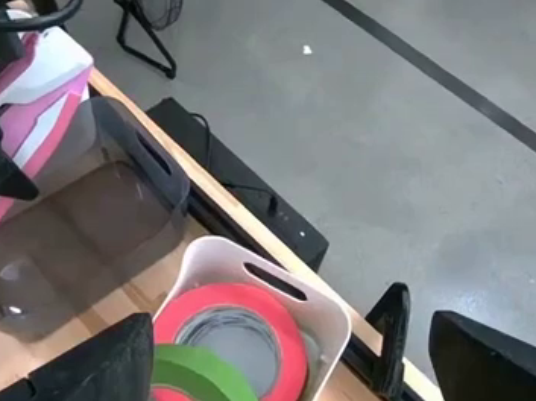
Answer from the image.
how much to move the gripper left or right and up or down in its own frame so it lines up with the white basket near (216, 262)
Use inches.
1.6 in left; 3.7 in down
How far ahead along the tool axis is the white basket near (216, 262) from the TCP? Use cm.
27.2 cm
